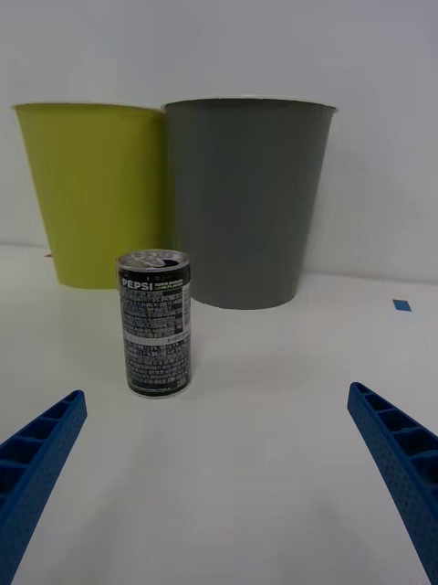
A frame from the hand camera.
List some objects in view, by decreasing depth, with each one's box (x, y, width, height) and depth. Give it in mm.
yellow-green trash bin: [15, 103, 157, 185]; 430 mm
gray trash bin: [165, 98, 171, 211]; 371 mm
black pepsi can: [118, 250, 73, 147]; 240 mm

